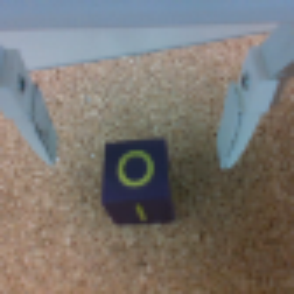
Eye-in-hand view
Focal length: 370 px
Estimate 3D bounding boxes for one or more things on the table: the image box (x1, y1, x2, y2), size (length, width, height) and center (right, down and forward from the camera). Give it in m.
- dark purple cube: [102, 140, 175, 224]; [0.034, 0.034, 0.036]; [-0.004, 0.021, 0.201] m

